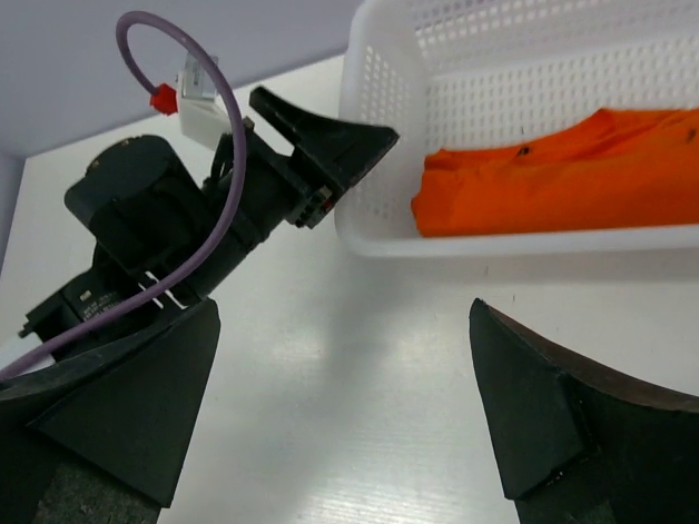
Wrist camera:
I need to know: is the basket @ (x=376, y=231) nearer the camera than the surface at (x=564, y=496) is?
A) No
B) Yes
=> A)
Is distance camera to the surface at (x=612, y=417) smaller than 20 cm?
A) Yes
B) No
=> A)
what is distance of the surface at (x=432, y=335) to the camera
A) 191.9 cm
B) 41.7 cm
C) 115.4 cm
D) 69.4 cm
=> B)
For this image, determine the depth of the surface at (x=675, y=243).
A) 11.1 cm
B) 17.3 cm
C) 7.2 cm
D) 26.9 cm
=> D)
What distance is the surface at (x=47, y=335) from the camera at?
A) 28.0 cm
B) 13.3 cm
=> A)
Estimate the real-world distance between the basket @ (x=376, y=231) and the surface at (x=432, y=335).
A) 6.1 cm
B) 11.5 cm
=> B)
